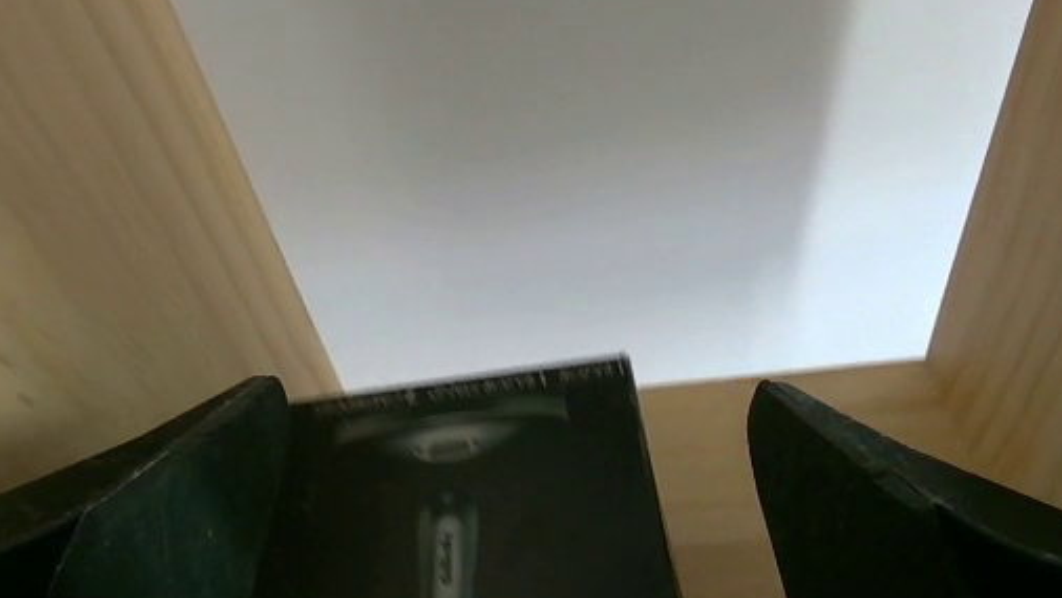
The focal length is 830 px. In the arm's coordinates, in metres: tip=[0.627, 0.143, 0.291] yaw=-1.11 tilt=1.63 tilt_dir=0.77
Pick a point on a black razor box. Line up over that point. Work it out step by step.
Black razor box: at (479, 592)
Spot straight below the gripper: (142, 427)
Offset right in the image ≈ 0.054 m
Offset up in the image ≈ -0.003 m
Image right, in the arm's axes = (cos(yaw), sin(yaw)) = (cos(-1.11), sin(-1.11)) = (0.445, -0.896)
Image up, in the arm's axes = (-sin(yaw), cos(yaw)) = (0.896, 0.445)
Move = offset right × image right + offset up × image up = 0.054 × (0.445, -0.896) + (-0.003) × (0.896, 0.445) = (0.021, -0.050) m
New position = tip + move = (0.627, 0.143) + (0.021, -0.050) = (0.648, 0.093) m
Length of the move = √(0.021² + (-0.050)²) = 0.054 m
Already lined up (within 0.02 m)? 0.054 ≥ 0.02, so no
